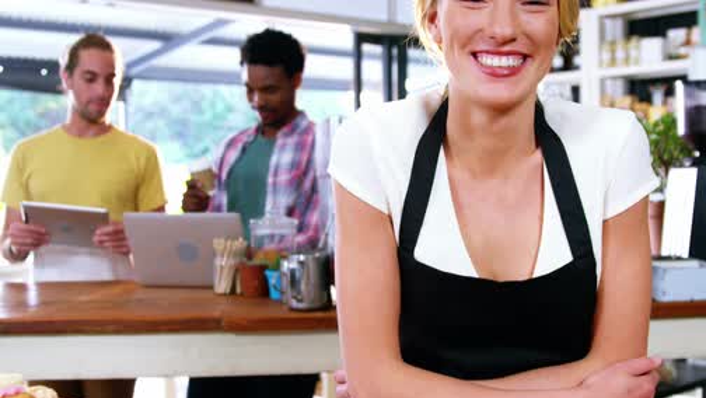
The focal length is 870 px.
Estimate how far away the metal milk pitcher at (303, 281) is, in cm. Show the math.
Endpoints: (306, 252), (306, 311)
Real size ≈ 15.6 cm
Apparent size = 311 - 252 = 59 px
Distance from the camera = focal length * real size / apparent size = 870 * 15.6 / 59 = 230.0 cm
